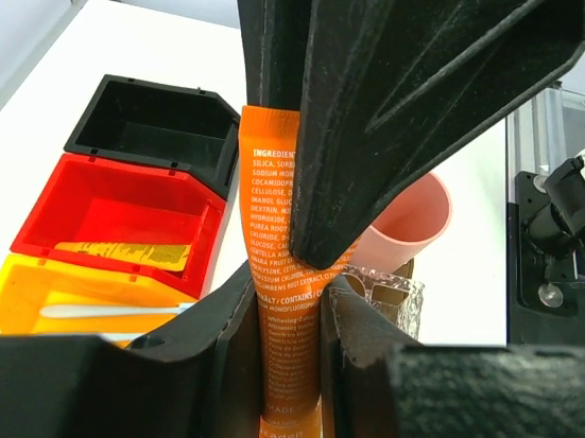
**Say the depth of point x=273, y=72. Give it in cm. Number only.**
8.5

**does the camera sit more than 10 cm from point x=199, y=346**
nope

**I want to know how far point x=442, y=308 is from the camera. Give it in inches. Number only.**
19.0

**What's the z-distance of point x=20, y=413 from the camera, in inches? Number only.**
1.2

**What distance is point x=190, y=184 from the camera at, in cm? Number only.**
45.9

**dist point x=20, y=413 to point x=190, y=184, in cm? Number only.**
44.1

